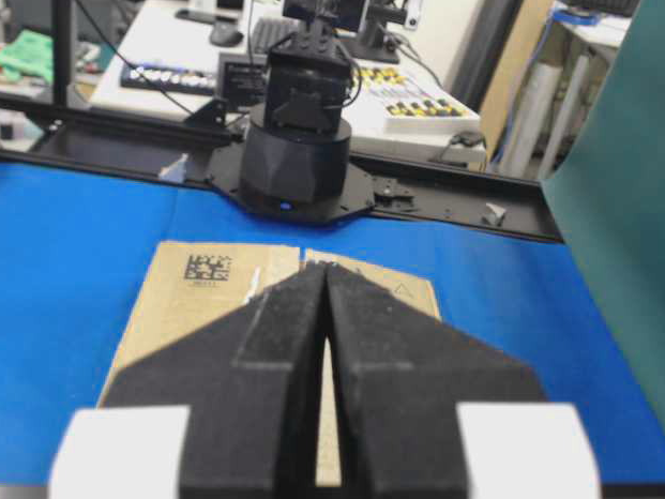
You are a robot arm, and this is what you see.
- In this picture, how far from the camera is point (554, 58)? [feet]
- approx. 9.8 feet
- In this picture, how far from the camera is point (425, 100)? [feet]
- approx. 4.6 feet
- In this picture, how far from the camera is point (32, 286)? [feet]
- approx. 2.0 feet
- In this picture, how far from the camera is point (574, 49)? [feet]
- approx. 9.8 feet
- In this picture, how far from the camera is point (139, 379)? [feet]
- approx. 0.3 feet
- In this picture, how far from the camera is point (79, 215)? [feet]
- approx. 2.4 feet
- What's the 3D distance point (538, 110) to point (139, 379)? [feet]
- approx. 10.1 feet
